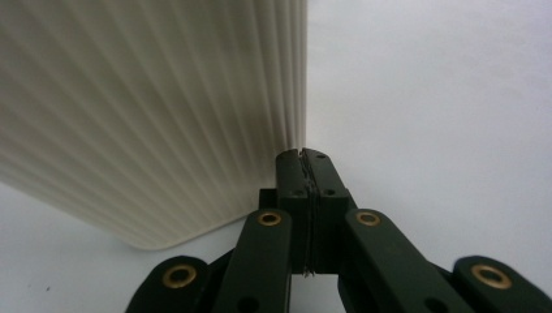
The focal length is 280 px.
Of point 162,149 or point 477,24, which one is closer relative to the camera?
point 162,149

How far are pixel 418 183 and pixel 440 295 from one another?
0.309ft

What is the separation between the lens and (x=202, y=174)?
4.02 inches

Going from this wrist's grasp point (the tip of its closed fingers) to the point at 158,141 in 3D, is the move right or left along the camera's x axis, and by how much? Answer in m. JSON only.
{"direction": "left", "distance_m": 0.042}

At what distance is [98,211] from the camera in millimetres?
95

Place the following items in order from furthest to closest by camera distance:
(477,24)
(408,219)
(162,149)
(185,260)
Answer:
(477,24) > (408,219) > (162,149) > (185,260)

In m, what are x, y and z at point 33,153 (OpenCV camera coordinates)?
(-0.061, -0.001, 0.071)

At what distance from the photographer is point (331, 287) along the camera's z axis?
0.114 m

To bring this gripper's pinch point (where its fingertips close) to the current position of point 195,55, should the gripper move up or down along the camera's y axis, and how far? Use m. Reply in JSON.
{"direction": "up", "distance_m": 0.032}

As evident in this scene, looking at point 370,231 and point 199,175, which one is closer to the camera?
point 370,231

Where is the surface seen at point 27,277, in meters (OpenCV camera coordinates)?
(-0.112, 0.055, 0.127)

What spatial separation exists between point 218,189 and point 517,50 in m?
0.194

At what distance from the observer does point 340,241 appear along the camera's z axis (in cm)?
7.7

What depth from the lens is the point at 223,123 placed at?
0.271 ft

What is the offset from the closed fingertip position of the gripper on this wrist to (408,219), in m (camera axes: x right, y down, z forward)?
(0.050, 0.022, 0.013)

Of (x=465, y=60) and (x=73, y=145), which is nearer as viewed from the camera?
(x=73, y=145)

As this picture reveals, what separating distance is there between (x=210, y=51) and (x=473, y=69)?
0.164 m

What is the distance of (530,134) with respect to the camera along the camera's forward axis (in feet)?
0.461

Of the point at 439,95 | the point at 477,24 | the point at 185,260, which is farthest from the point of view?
the point at 477,24

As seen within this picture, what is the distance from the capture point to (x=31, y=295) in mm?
123

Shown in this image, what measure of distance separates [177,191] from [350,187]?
0.079m

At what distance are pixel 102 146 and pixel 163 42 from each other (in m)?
0.030

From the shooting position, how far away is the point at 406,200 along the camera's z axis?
13.0 cm

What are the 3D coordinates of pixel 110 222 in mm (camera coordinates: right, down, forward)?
(-60, 24, 102)

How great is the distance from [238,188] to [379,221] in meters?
0.046

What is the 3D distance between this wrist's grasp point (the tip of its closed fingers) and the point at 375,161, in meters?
0.051

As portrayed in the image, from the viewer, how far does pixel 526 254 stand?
114mm
